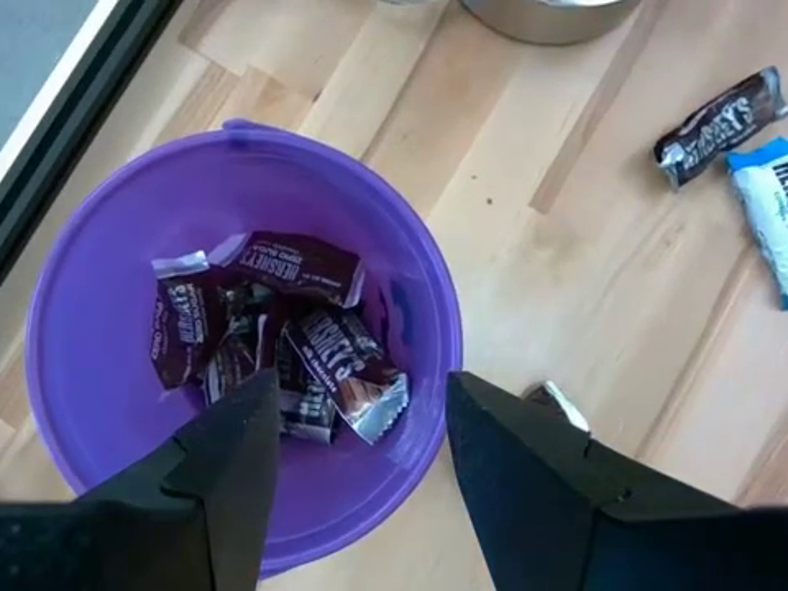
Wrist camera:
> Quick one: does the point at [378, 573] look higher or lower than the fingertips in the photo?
The point at [378, 573] is lower in the photo.
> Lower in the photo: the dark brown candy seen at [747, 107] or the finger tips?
In the photo, the finger tips appear lower than the dark brown candy seen at [747, 107].
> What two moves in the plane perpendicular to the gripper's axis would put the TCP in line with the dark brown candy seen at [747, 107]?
It's 0.221 m to the right and 0.057 m up in the gripper's frame.
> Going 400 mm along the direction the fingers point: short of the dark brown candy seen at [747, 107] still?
no
